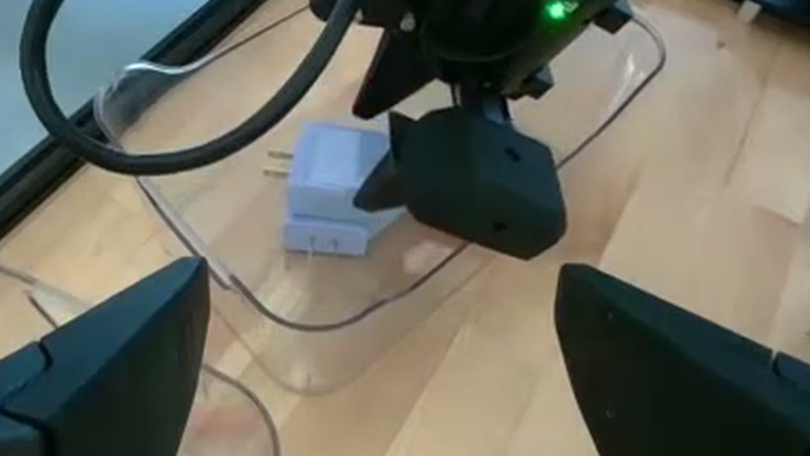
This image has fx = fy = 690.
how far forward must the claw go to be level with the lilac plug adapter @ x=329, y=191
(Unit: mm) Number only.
234

